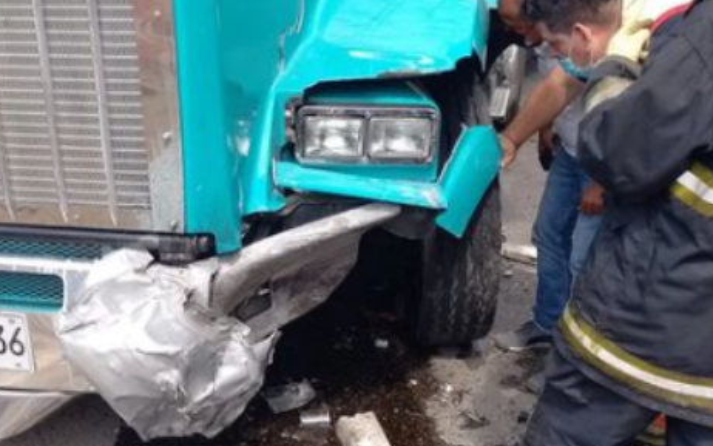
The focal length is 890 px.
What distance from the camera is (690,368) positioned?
2257mm

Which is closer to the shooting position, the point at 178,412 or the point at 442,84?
the point at 178,412

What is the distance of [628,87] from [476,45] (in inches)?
37.9

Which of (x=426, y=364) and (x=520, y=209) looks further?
(x=520, y=209)

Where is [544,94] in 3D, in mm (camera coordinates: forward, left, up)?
(3644, -751, 514)

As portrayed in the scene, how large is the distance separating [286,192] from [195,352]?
62 centimetres

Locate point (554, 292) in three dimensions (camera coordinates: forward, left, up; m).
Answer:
(4.04, -0.89, -0.31)

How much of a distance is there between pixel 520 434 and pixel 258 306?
134cm

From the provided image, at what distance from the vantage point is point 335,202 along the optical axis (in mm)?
2692

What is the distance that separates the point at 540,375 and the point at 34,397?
7.15 ft

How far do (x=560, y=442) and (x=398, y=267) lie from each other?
1705mm

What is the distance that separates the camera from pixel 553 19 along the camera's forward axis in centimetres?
292

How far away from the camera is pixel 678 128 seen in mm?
2066

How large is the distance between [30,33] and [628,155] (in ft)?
5.19

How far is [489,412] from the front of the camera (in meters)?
3.61

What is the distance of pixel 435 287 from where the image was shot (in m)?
3.58

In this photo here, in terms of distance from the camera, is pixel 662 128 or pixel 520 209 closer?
pixel 662 128

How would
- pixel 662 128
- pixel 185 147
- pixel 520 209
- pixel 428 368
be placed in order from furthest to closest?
pixel 520 209
pixel 428 368
pixel 185 147
pixel 662 128

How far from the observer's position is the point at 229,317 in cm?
254

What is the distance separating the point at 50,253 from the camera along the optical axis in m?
2.64

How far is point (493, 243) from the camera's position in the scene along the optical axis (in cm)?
355

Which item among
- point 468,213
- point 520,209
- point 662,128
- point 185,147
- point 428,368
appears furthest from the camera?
point 520,209

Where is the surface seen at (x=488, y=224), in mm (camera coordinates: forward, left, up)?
(3500, -512, -7)
